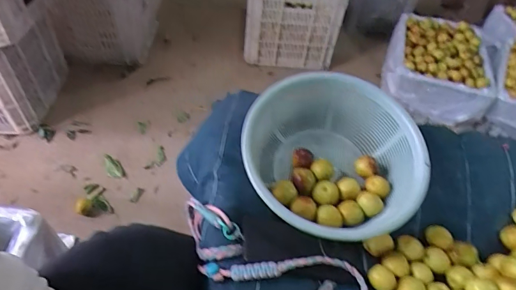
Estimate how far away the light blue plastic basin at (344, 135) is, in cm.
52.8
